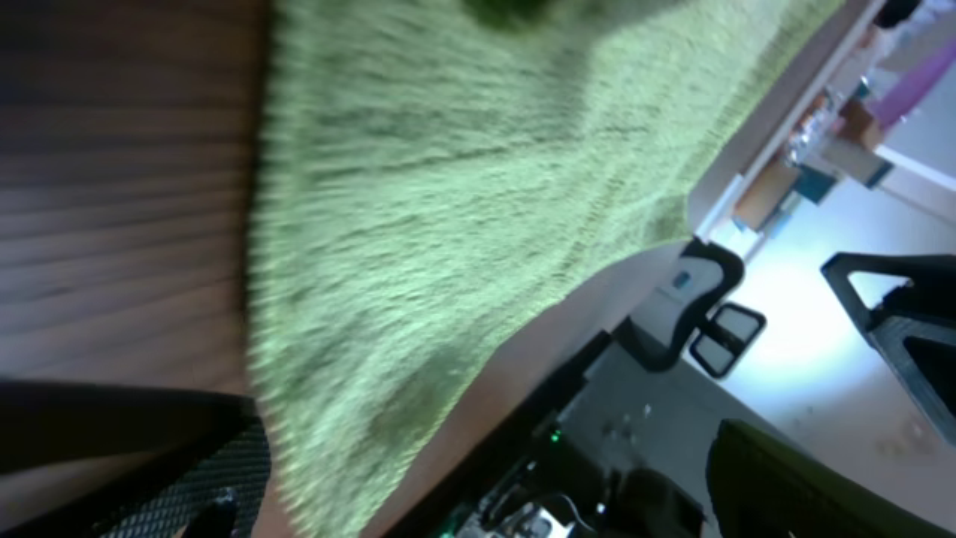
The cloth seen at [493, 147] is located 2.4 inches from the end effector's fingertips.
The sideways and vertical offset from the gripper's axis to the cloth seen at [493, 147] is 0.1 inches to the right and 1.9 inches up.
